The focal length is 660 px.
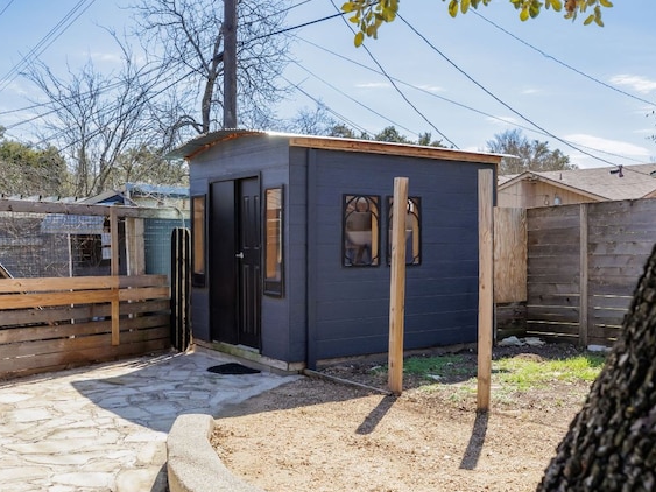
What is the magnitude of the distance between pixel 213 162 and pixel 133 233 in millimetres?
1263

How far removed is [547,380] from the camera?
5.59 m

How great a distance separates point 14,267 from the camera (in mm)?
7566

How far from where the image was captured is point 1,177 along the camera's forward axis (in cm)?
1609

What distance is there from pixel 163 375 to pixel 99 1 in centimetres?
903

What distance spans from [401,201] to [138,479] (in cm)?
272

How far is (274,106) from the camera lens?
1419cm

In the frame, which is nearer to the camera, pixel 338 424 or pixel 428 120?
pixel 338 424

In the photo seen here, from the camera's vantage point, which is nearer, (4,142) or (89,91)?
(89,91)

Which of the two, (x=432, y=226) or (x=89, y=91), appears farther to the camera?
(x=89, y=91)

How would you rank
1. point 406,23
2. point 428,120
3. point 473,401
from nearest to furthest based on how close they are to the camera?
point 473,401, point 406,23, point 428,120

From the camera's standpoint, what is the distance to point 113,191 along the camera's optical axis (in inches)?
418

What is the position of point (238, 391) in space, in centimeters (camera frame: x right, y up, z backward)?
(-76, -123, -557)

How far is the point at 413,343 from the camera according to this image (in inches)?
273

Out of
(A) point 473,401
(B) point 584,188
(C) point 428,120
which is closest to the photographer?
(A) point 473,401

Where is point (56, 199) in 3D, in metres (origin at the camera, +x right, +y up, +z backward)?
(-4.22, 0.72, -10.19)

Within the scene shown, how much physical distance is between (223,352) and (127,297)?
1191 millimetres

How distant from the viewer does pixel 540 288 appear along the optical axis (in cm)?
781

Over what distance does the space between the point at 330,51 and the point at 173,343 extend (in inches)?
345

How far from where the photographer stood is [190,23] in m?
13.7

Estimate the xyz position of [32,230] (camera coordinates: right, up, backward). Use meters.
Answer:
(-3.55, 0.19, -7.84)

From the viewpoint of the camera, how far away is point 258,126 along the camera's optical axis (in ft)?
47.0

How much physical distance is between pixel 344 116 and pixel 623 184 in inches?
367
